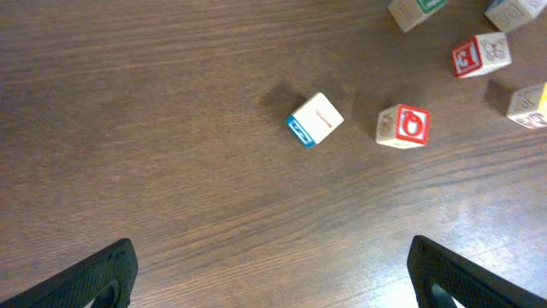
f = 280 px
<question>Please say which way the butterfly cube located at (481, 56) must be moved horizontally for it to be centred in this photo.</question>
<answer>left</answer>
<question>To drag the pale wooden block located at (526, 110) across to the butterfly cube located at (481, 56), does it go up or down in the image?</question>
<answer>up</answer>
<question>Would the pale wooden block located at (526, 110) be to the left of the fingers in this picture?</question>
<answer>no</answer>
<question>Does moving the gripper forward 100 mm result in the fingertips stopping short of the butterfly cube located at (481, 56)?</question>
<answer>yes</answer>
